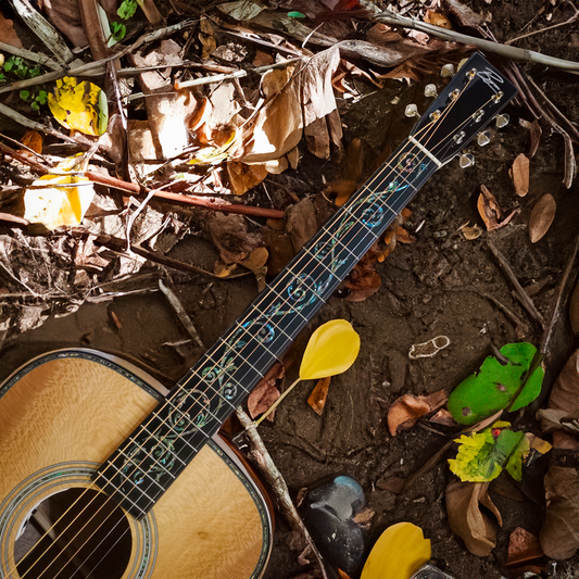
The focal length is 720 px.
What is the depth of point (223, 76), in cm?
75.2
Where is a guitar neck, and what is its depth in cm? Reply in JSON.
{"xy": [298, 296], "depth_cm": 68.9}
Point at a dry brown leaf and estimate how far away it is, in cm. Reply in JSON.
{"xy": [321, 103], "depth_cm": 74.3}
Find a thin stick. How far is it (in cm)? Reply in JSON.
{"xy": [233, 74], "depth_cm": 75.4}
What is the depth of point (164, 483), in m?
0.66
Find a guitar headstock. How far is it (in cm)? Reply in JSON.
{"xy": [463, 110], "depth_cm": 69.9}
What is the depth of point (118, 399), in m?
0.67
